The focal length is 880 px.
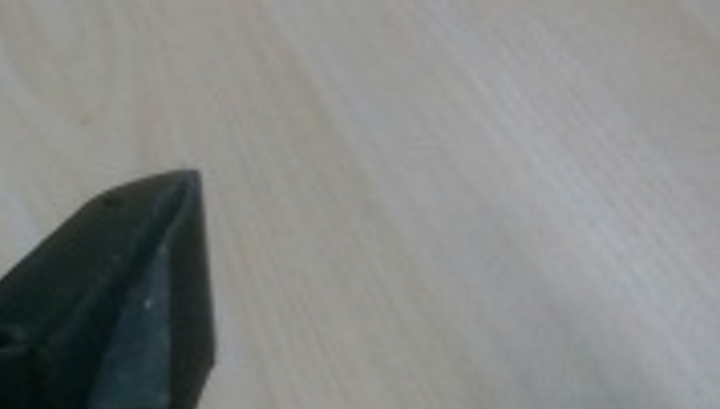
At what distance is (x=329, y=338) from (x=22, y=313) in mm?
100

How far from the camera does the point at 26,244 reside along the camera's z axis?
19.4 centimetres

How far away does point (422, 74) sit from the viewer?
7.71 inches

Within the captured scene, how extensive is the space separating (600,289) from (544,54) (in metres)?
0.058

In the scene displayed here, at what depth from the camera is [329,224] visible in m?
0.181

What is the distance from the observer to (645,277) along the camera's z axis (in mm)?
160

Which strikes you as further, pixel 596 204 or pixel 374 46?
pixel 374 46

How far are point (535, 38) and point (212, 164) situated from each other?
7.7 cm

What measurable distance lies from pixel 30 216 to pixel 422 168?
0.085 m

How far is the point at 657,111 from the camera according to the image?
17.8 cm

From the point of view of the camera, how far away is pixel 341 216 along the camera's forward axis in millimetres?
181

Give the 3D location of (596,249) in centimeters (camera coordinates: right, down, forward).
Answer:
(4.5, 0.8, 16.5)

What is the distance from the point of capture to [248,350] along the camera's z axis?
6.70 inches

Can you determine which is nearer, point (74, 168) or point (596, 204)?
point (596, 204)

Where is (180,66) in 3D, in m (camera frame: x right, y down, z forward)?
(-0.042, -0.033, 0.212)

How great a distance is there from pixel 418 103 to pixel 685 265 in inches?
2.63

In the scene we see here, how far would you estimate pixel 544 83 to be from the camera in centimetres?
18.8

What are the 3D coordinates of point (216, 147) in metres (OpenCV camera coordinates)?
(-0.031, -0.013, 0.197)

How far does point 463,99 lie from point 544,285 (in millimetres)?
48

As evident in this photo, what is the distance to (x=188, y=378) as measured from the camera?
0.086m
